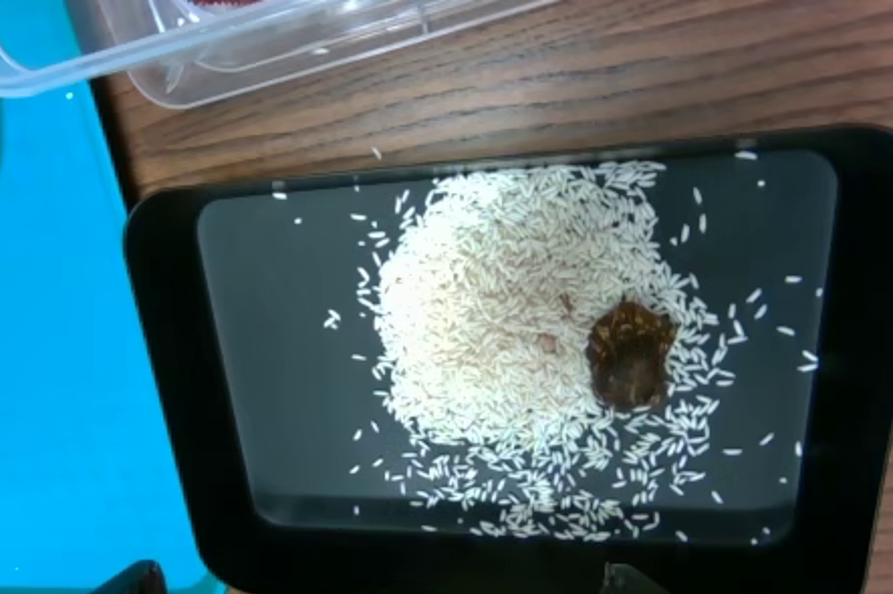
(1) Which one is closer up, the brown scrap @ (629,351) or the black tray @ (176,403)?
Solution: That would be the brown scrap.
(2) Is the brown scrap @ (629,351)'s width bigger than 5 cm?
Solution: no
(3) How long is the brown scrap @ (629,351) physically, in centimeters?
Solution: About 4.2 cm.
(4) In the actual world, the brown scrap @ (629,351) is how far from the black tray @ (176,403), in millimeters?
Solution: About 188 mm.
